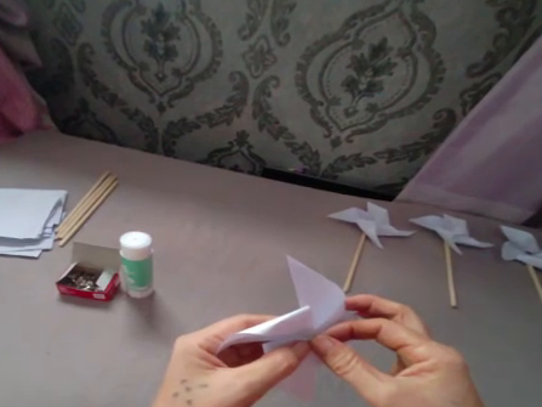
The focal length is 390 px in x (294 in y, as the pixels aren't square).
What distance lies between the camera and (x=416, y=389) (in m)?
0.198

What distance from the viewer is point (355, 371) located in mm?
211

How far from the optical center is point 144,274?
0.360 m

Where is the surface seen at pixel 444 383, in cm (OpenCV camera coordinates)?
(9.5, 13.0, 20.3)

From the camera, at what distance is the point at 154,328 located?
348 millimetres

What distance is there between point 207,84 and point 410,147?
388mm

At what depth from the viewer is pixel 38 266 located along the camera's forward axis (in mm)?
399

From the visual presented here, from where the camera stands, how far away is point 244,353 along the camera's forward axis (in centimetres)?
24.5

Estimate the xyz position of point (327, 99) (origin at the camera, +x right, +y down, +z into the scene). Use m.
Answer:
(0.089, -0.220, 0.737)

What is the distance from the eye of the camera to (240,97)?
0.765 meters

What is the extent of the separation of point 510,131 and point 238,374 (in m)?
0.591

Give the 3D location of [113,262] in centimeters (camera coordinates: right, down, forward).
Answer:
(-16.8, 8.3, 38.7)

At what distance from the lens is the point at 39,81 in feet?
2.723

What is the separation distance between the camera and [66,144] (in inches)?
28.08
